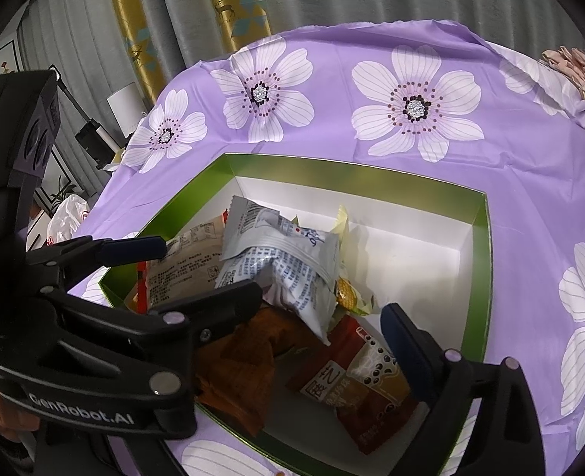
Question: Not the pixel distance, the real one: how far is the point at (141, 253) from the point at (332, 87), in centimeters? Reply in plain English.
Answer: Measured point to point, the point at (141, 253) and the point at (332, 87) are 39.8 cm apart.

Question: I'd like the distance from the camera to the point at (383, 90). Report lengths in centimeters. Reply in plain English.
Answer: Relative to the camera, the point at (383, 90) sits at a depth of 33.0 cm.

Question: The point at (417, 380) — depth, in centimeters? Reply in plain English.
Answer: The point at (417, 380) is at a depth of 6.6 cm.

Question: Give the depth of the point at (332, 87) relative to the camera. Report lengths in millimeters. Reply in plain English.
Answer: In this image, the depth of the point at (332, 87) is roughly 363 mm.

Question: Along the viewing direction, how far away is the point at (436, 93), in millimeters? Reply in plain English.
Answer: The point at (436, 93) lies at roughly 285 mm from the camera.

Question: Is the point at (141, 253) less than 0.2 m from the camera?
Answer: yes

